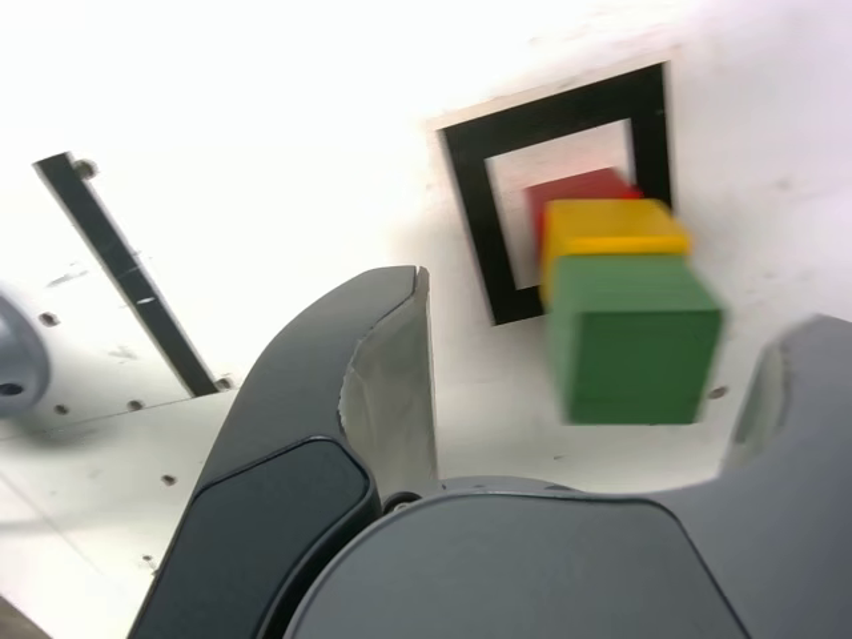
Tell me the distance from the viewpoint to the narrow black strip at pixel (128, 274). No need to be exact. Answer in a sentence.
It's 277 mm away.
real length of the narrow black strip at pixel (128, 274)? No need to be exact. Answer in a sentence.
It's 149 mm long.
